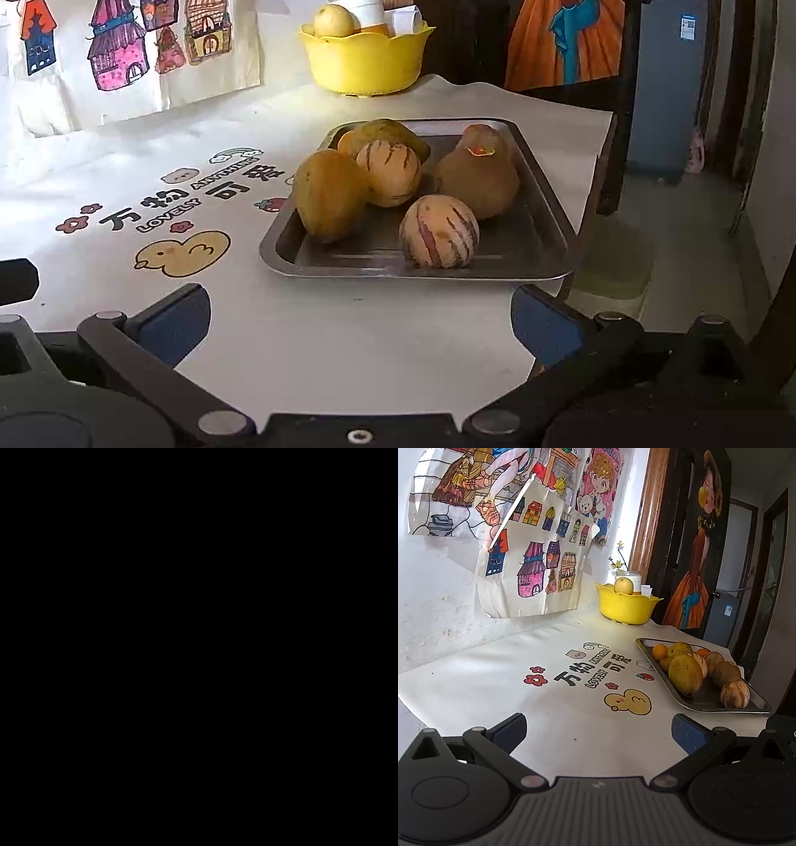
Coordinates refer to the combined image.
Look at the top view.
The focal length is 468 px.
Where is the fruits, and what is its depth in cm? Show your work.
Location: (439, 231)
Edges: (398, 231), (478, 231)
Size in the image = 478 − 398 = 80 px
Actual size ≈ 4.6 cm
Depth = focal length × actual size ÷ size in the image = 468 × 4.6 ÷ 80 = 26.9 cm
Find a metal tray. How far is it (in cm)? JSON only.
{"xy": [546, 239], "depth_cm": 29.3}
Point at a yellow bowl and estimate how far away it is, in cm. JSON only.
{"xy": [365, 61], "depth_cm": 62.4}
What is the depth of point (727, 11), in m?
1.666
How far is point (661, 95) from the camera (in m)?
1.616
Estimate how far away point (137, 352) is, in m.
0.071
